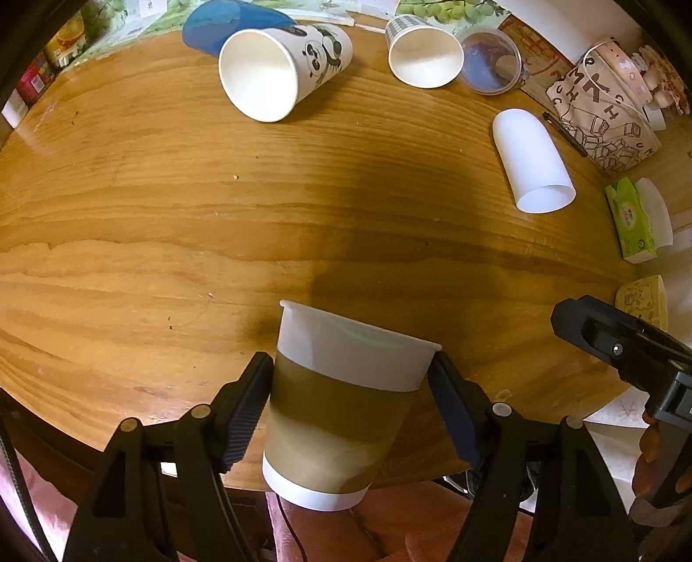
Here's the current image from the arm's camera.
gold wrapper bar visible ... 0
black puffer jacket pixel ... Can't see any black puffer jacket
